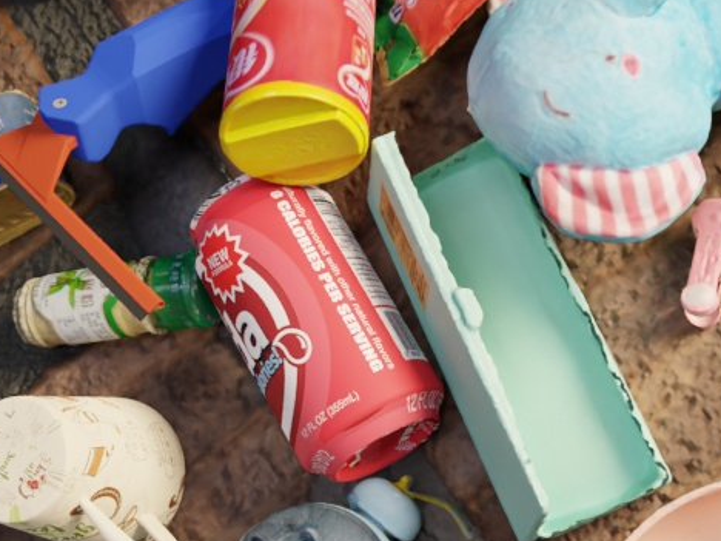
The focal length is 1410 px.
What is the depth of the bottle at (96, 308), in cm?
73.0
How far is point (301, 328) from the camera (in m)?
0.632
